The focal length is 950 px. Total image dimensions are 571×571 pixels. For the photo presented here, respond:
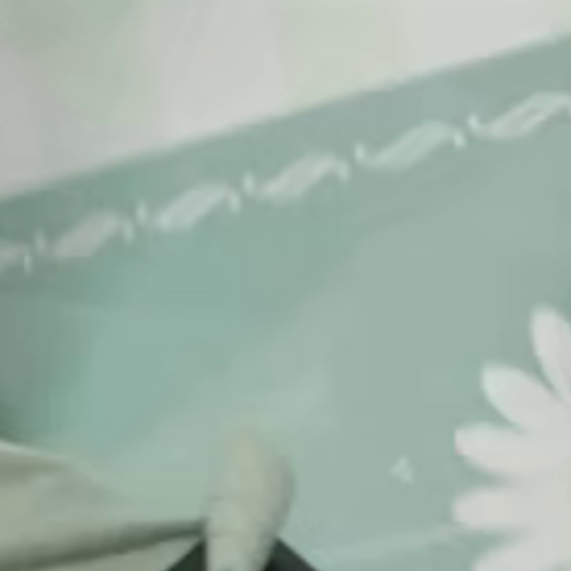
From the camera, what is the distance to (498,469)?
0.315 meters

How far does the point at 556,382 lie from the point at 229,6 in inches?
6.47

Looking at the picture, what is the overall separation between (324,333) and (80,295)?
3.34 inches

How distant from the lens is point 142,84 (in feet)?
1.065

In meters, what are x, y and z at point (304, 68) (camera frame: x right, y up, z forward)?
(0.006, 0.071, 0.322)

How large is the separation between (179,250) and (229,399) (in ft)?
0.176

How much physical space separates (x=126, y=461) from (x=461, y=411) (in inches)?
4.50

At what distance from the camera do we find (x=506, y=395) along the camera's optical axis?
31.6cm

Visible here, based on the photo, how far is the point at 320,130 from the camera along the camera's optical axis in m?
0.321

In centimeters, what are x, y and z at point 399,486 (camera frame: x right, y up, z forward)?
(3.8, -6.8, 31.7)

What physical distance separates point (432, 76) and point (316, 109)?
3.9 centimetres

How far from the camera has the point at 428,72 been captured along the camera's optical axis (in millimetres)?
320

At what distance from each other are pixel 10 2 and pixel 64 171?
0.195 ft

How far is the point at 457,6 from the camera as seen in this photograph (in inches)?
12.60

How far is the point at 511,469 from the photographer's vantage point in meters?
0.315

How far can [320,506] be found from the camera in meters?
0.319

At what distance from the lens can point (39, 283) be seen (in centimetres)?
32.6

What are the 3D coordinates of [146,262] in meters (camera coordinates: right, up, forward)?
(-0.047, 0.008, 0.324)
